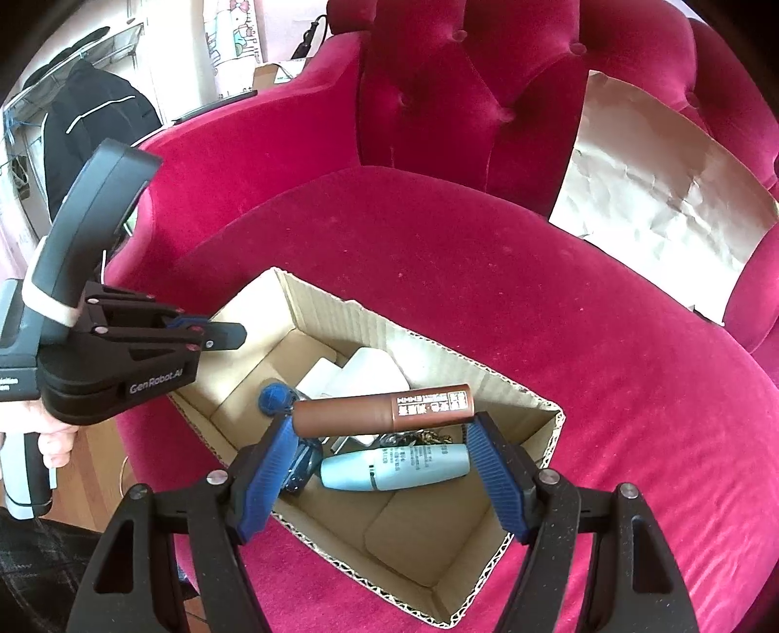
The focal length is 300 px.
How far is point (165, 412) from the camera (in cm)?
20.2
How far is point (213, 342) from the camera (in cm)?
16.6
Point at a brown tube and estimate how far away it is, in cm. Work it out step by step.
Location: (415, 409)
Edges: (381, 394), (385, 433)
Size in the image = sqrt((385 - 381)^2 + (433 - 394)^2) = 39 px
Real size ≈ 1.4 cm
Distance from the camera = focal length * real size / size in the image = 300 * 1.4 / 39 = 10.8 cm
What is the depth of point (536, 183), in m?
0.344
